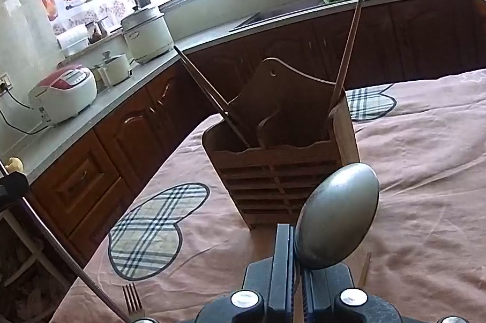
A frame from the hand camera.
**Which side should I shove the metal spoon near column 337, row 214 from, left or right, so it slides out of the frame across the closer side edge?
A: right B: left**
B

**Poking the metal spoon near column 337, row 214 so it moves away from the image's vertical centre line: right or left side?
A: left B: right**
A

